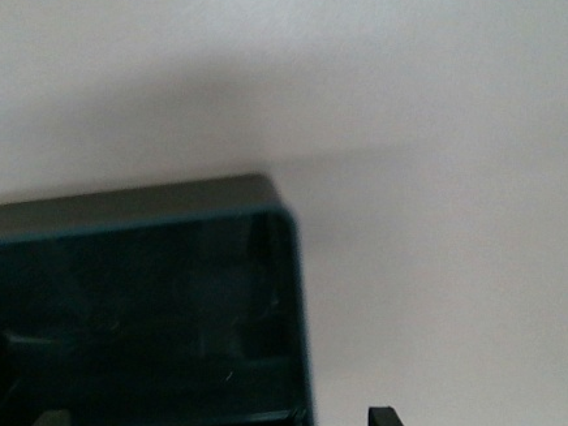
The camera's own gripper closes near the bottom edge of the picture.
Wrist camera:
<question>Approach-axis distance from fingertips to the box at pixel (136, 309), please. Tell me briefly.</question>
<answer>9.0 inches more.</answer>
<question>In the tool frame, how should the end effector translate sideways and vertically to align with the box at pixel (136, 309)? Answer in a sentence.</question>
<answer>It's 3.1 inches left and 1.0 inches down.</answer>
